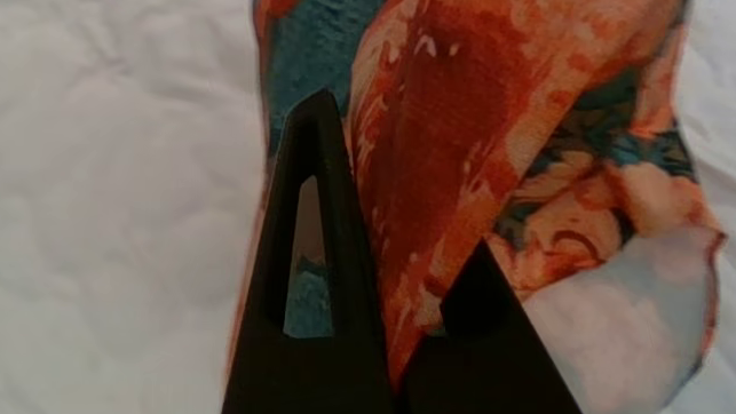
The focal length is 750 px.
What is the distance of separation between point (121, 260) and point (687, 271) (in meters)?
0.428

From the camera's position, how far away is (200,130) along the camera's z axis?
557 mm

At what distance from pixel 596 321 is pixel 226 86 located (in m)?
0.330

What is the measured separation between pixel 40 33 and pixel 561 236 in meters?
0.430

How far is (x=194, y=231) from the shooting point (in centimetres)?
52.3

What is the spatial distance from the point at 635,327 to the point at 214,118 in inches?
13.84

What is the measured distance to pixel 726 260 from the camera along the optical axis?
62.1 centimetres

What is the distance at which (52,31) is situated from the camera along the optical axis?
54.6 cm

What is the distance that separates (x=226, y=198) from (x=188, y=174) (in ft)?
0.111

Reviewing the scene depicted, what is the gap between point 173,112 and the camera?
555 mm

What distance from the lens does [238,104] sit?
0.573 meters

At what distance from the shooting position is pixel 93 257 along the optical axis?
1.620 feet

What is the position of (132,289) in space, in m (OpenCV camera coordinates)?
(-0.160, 0.056, 0.492)

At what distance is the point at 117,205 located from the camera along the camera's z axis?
515 mm

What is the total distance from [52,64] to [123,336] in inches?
8.58

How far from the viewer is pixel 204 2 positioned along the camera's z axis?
590mm

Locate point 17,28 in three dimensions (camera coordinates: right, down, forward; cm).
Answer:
(-27.1, -13.8, 53.8)

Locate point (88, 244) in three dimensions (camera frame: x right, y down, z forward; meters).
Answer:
(-0.194, 0.026, 0.497)
